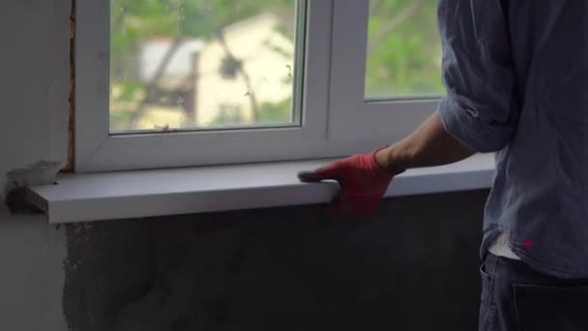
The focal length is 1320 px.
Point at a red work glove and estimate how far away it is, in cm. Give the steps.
Location: (354, 182)
Edges: (299, 173), (387, 188)
Size in the image = sqrt((387 - 299)^2 + (188 - 173)^2) = 89 px
True size: about 15.7 cm
Distance from the camera = focal length * true size / size in the image = 1320 * 15.7 / 89 = 232.9 cm
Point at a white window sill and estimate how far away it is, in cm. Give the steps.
Location: (226, 189)
Edges: (29, 196), (493, 173)
Size in the image = sqrt((493 - 29)^2 + (196 - 173)^2) = 465 px
True size: about 80.2 cm
Distance from the camera = focal length * true size / size in the image = 1320 * 80.2 / 465 = 227.7 cm
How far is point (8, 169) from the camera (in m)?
2.216
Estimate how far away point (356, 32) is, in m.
2.523
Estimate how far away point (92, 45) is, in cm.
228.9
